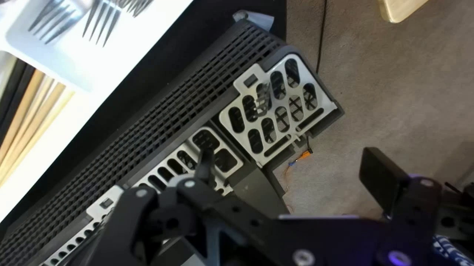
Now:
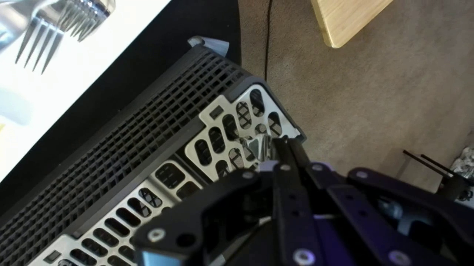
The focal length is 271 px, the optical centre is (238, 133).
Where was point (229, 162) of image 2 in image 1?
[262, 131]
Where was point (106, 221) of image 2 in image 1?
[149, 177]
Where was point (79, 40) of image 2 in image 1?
[134, 15]
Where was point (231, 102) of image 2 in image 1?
[265, 71]
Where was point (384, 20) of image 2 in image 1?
out of view
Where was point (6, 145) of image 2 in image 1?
[75, 108]
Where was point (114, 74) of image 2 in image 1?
[163, 48]
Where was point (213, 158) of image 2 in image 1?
[246, 126]
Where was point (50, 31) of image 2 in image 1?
[110, 8]
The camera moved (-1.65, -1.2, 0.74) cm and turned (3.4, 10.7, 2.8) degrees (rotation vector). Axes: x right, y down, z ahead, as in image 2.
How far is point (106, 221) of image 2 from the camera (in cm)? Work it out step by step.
In image 1: (149, 177)
Lens distortion: small
With the camera's turn undone = (149, 177) rotated by (-3.4, -10.7, -2.8) degrees = (90, 204)
Disparity in y = 204 - 221 = -17 px
Pixels from centre = 204 - 133 = 71 px
Depth = (focal length * move down - pixels from centre * move ahead) / disparity = (271 * (-1.2) - 71 * 0.74) / (-17) = (-325.2 - 52.54) / (-17) = -377.74 / (-17) = 22.2 cm
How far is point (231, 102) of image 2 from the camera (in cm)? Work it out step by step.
In image 1: (265, 71)
Lens distortion: small
With the camera's turn undone = (265, 71) rotated by (-3.4, -10.7, -2.8) degrees = (212, 88)
Disparity in x = 212 - 231 = -19 px
Pixels from centre = 212 - 238 = -26 px
Depth = (focal length * move right - pixels from centre * move ahead) / disparity = (271 * (-1.65) - (-26) * 0.74) / (-19) = (-447.15 - (-19.24)) / (-19) = -427.91 / (-19) = 22.5 cm
